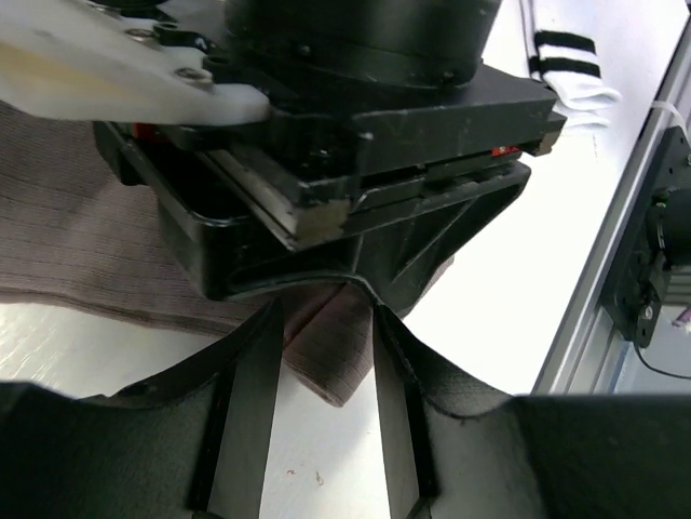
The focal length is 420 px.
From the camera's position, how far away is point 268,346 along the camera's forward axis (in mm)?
119

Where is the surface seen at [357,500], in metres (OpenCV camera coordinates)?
(0.006, 0.108, 0.191)

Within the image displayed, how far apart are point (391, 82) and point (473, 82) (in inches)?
0.99

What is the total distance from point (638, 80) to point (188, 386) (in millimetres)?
436

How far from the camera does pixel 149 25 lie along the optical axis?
3.05 inches

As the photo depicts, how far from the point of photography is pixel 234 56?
69mm

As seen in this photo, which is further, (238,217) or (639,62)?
(639,62)

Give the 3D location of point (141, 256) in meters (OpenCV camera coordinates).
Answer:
(-0.070, -0.002, 0.145)

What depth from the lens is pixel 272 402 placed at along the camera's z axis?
127mm

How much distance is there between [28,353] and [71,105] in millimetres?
111

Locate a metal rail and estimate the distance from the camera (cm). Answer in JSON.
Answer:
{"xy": [601, 251], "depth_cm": 31.4}

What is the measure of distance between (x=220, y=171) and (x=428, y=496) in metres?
0.060

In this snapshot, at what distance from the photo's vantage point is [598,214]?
31.6 cm

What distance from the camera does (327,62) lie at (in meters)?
0.070

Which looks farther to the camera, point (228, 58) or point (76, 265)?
point (76, 265)

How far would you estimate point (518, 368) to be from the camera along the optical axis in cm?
25.8

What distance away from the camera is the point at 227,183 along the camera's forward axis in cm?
6.6

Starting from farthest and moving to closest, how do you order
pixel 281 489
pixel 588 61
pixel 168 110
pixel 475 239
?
pixel 588 61 → pixel 475 239 → pixel 281 489 → pixel 168 110
